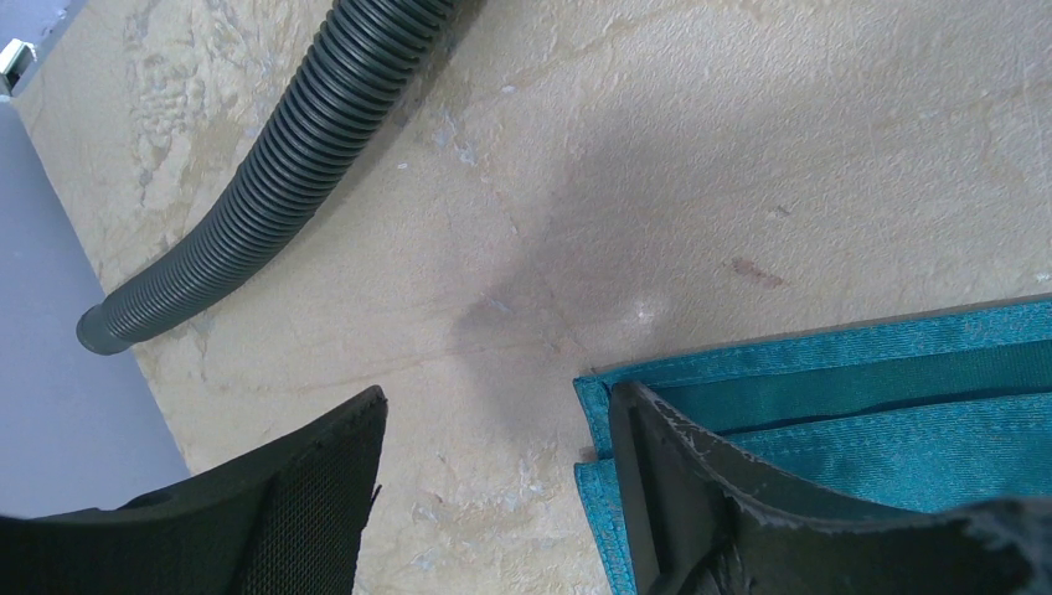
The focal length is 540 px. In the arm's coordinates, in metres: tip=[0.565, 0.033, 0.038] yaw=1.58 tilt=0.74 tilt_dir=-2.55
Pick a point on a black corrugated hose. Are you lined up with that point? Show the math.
Black corrugated hose: pixel (377, 34)
Going straight down, the gripper lands at: (534, 372)
Error right in the image ≈ -0.029 m
Error up in the image ≈ 0.093 m
Image right, in the arm's axes = (cos(yaw), sin(yaw)) = (cos(1.58), sin(1.58)) = (-0.009, 1.000)
Image up, in the arm's axes = (-sin(yaw), cos(yaw)) = (-1.000, -0.009)
Move = error right × image right + error up × image up = -0.029 × (-0.009, 1.000) + 0.093 × (-1.000, -0.009) = (-0.093, -0.030) m
Goal = tip + move = (0.565, 0.033) + (-0.093, -0.030) = (0.472, 0.003) m
Distance to move = √((-0.093)² + (-0.030)²) = 0.098 m
Lined up (within 0.02 m)? 0.098 ≥ 0.02, so no
